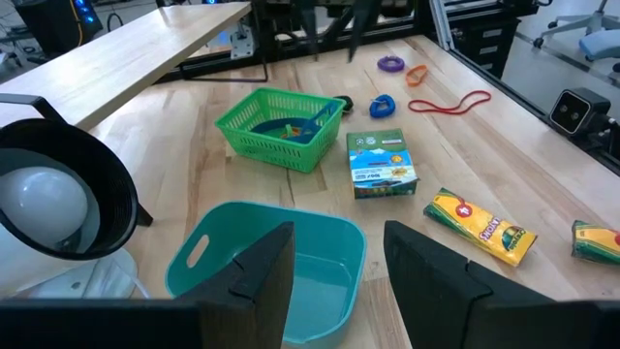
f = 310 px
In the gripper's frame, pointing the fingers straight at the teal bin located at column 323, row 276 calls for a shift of 1 mm to the left and 134 mm down.
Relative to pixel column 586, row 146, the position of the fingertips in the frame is lower.
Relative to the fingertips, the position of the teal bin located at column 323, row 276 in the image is lower.
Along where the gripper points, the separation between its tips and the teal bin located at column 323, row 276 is 150 mm.
